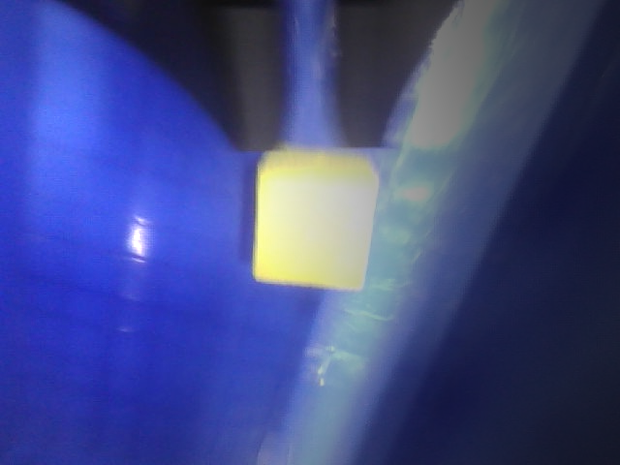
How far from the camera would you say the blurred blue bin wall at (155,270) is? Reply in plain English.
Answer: The depth of the blurred blue bin wall at (155,270) is 31.3 centimeters.
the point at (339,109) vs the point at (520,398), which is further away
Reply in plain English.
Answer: From the camera's viewpoint, the farther of the point at (339,109) and the point at (520,398) is the point at (520,398).
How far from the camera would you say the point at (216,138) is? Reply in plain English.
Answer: The estimated depth of the point at (216,138) from the camera is 27.2 centimeters.
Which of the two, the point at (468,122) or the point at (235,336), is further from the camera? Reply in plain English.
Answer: Given the point at (468,122) and the point at (235,336), the farther one from the lens is the point at (235,336).
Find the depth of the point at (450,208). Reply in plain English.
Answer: Relative to the camera, the point at (450,208) sits at a depth of 29.2 centimeters.
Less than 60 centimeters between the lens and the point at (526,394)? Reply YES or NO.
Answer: YES
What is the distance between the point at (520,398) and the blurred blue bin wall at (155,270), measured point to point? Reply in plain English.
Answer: The point at (520,398) and the blurred blue bin wall at (155,270) sit about 23.1 centimeters from each other.
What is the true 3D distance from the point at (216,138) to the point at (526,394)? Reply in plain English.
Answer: Between the point at (216,138) and the point at (526,394), the distance is 22.0 centimeters.
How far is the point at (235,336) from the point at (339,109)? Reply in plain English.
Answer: From the point at (235,336) to the point at (339,109) it is 26.9 centimeters.
